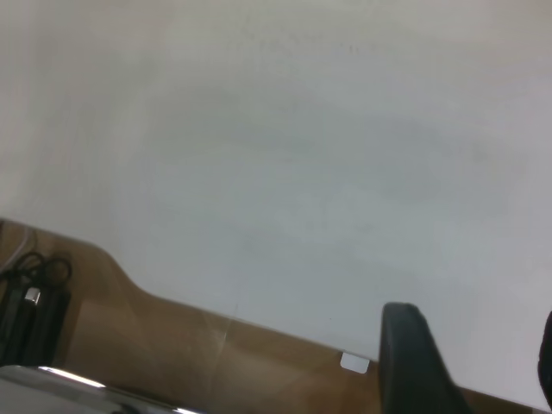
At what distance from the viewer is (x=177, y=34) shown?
18.58 inches

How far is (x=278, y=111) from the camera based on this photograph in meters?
0.451

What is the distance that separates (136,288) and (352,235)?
0.585ft

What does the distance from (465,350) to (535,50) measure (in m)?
0.267

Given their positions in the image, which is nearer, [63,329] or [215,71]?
[215,71]

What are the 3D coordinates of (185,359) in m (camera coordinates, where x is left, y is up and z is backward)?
(0.213, -0.369, -1.313)

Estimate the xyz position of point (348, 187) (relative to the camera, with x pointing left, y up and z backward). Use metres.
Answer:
(-0.064, 0.020, -0.432)

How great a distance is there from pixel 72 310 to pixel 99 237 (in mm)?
1035

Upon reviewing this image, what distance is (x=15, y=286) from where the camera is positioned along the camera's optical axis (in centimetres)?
134.2

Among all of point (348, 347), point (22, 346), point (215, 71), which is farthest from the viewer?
point (22, 346)

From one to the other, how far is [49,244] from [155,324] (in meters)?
0.361

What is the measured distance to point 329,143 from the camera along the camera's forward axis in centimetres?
44.2

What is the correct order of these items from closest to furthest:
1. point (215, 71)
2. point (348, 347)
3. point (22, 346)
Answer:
point (348, 347)
point (215, 71)
point (22, 346)

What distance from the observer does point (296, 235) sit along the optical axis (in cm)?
42.1

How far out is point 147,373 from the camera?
1.309 meters

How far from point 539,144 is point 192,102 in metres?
0.293

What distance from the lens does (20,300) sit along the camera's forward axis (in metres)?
1.306

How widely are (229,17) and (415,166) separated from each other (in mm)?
212

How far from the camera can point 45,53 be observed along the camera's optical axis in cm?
46.8

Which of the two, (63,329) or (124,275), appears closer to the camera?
(124,275)

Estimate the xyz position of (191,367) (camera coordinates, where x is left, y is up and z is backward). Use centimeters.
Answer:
(19.7, -38.8, -130.7)

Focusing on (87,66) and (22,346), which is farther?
(22,346)

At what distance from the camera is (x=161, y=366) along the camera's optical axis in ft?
4.303
